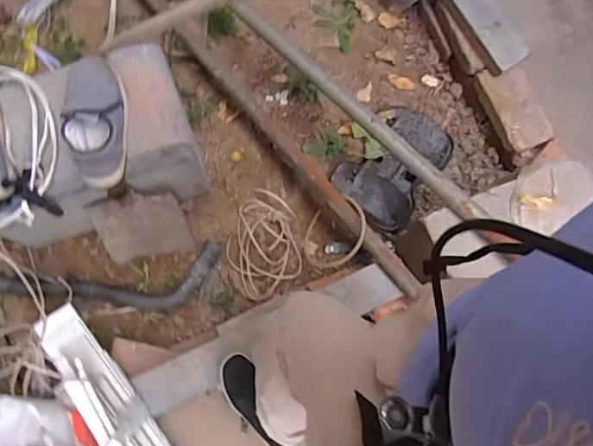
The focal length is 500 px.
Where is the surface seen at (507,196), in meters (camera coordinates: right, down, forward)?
(0.442, -0.054, 1.085)

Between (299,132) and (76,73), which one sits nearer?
(76,73)

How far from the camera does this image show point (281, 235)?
1.201 m

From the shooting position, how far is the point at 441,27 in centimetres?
136.4

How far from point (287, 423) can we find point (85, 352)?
0.434m

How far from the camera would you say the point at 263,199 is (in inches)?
48.40

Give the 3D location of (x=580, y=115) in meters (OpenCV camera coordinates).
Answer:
(0.768, -0.290, 1.429)

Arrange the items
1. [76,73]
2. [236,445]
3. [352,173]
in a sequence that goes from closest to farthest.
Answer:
[76,73]
[236,445]
[352,173]

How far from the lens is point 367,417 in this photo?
17.62 inches

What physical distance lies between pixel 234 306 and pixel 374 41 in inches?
32.30

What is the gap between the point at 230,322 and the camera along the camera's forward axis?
1.134 meters

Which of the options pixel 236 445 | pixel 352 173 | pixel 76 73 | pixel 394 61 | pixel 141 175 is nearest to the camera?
pixel 76 73

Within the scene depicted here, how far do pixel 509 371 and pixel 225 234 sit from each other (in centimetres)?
106.1

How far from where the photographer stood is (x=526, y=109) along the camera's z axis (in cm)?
131.6

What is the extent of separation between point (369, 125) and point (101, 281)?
735 millimetres

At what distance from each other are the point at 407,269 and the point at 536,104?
0.565 meters

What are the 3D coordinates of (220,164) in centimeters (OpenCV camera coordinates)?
(-19.6, -14.8, 126.1)

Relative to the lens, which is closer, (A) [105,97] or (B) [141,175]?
(A) [105,97]

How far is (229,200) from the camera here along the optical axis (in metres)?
1.259

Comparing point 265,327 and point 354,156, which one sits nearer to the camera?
point 265,327

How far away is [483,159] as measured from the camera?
1357 millimetres

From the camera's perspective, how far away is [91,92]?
2.611ft

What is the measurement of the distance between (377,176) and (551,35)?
673 mm
